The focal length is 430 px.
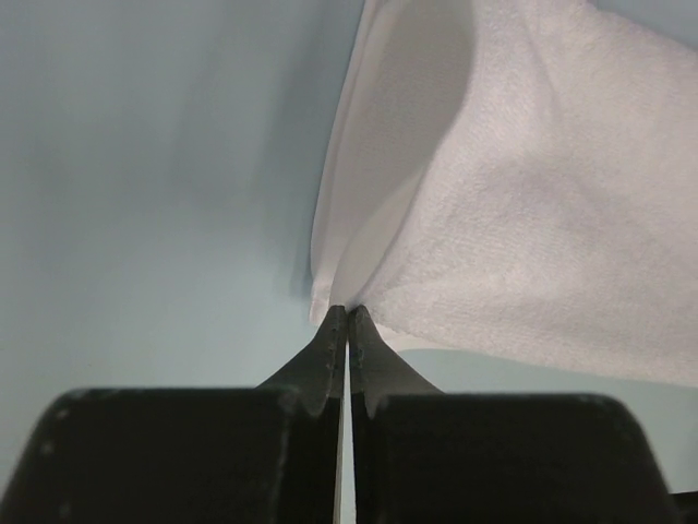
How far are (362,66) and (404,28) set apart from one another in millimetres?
21

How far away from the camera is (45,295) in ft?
0.573

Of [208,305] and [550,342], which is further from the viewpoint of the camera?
[550,342]

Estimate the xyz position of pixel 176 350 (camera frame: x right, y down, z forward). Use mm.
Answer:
(-82, 42, 199)

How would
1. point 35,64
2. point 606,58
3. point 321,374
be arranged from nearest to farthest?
1. point 321,374
2. point 35,64
3. point 606,58

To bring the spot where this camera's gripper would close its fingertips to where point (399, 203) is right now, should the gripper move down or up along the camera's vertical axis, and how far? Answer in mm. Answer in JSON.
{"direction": "up", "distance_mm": 44}

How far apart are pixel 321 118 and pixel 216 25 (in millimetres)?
50

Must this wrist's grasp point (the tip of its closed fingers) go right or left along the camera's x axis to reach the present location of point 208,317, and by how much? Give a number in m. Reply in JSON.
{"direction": "left", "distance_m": 0.063}

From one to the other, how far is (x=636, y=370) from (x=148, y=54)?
33.4cm

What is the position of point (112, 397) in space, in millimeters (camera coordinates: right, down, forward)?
(-19, 11, 34)

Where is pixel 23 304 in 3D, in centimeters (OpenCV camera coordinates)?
(-13.4, 1.8, 17.4)

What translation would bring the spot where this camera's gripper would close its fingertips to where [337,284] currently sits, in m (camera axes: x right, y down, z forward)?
(-0.004, -0.007, 0.049)

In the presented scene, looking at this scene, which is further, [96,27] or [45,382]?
[45,382]

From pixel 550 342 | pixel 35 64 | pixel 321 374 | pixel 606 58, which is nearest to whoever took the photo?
pixel 321 374

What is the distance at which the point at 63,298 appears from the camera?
177 millimetres

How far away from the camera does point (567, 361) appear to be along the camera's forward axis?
26.5cm

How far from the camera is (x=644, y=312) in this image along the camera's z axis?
0.256 meters

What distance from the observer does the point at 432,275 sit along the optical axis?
0.672ft

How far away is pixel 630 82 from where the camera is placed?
195mm

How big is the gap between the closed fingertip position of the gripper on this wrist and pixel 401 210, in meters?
0.063

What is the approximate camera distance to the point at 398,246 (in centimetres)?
19.4

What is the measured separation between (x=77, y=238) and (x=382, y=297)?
0.433 feet

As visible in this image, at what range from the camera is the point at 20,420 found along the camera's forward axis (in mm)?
193

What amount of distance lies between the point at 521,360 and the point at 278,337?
147mm

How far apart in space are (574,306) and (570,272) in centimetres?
2.4

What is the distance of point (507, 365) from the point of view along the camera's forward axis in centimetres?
25.4

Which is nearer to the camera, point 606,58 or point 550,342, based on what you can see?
point 606,58
